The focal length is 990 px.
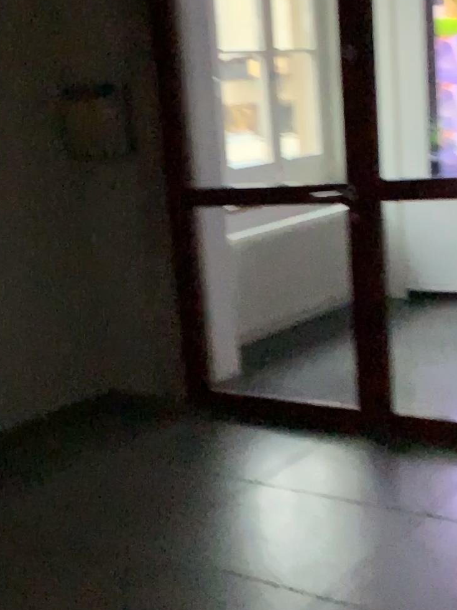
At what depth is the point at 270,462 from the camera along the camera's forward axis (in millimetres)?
4198

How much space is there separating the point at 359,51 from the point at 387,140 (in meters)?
0.48

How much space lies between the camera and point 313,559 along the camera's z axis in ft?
10.6

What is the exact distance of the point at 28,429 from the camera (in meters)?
4.83

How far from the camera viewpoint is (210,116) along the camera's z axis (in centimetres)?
462

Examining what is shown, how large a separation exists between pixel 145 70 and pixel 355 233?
1315 millimetres

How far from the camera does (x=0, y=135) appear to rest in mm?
4562

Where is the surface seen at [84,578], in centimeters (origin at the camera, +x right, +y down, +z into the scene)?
(-48, 91, 323)

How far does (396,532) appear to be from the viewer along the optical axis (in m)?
3.39

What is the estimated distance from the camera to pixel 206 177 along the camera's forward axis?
4680 millimetres

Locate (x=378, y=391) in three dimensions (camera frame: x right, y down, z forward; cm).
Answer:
(64, 37, 424)

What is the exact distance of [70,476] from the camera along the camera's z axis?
13.9 feet

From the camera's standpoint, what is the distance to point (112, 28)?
478 centimetres

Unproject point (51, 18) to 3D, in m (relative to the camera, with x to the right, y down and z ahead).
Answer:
(-0.83, -1.34, 4.69)
